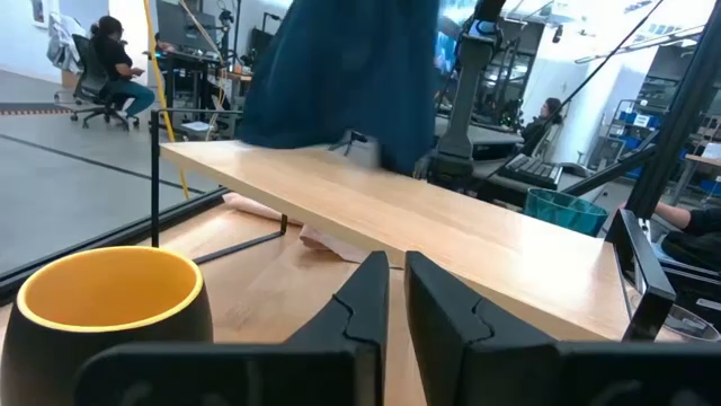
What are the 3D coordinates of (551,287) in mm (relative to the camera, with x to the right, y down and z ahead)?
(120, 52, 232)

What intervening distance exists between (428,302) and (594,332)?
16.6 centimetres

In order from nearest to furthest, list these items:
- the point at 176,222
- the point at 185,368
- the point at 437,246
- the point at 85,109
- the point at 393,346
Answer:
the point at 185,368, the point at 437,246, the point at 393,346, the point at 176,222, the point at 85,109

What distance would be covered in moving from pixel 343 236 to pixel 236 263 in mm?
234

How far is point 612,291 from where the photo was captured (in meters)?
0.241

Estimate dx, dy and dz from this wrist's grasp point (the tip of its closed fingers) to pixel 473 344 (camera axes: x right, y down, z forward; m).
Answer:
(0.007, 0.003, -0.052)

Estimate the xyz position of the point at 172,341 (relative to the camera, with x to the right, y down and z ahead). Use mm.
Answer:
(-101, 72, 192)

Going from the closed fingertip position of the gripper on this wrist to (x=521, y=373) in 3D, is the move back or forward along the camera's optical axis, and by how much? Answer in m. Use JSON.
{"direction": "back", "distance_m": 0.066}

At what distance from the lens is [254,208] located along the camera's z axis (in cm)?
58.2

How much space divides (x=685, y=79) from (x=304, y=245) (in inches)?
26.56

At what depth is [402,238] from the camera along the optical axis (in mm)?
264

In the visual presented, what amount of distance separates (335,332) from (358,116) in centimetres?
41.5

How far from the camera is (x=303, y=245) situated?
1.739 ft

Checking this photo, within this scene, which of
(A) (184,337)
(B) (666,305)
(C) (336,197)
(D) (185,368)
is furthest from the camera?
(C) (336,197)

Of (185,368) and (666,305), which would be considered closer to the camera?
(185,368)

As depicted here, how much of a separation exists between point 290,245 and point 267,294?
0.411ft

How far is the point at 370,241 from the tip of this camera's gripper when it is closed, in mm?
150

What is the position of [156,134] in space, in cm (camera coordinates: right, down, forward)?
(-20.6, -7.1, 36.1)

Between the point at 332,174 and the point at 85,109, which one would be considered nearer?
the point at 332,174

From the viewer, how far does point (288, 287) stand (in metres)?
0.426

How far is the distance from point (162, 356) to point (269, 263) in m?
0.446

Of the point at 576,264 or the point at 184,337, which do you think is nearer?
the point at 184,337

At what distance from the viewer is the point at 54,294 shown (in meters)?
0.205

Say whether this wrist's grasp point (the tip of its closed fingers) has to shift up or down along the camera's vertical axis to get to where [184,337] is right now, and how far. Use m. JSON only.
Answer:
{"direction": "down", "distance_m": 0.053}

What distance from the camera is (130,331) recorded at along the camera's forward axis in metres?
0.177

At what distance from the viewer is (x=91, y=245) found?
0.389 meters

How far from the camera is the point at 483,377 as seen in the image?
54 millimetres
